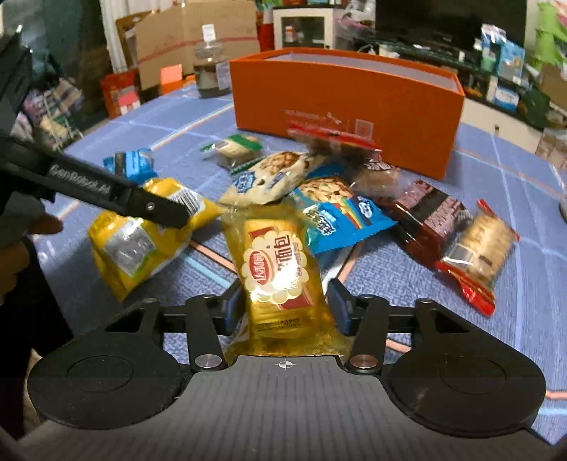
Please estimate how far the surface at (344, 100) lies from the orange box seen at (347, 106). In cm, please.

0.8 cm.

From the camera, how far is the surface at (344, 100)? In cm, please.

25.7 cm.

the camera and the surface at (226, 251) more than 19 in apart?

No.

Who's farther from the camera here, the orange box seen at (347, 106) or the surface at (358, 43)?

The surface at (358, 43).

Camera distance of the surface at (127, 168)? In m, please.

0.259 m.

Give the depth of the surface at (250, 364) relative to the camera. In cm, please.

5.8 cm.

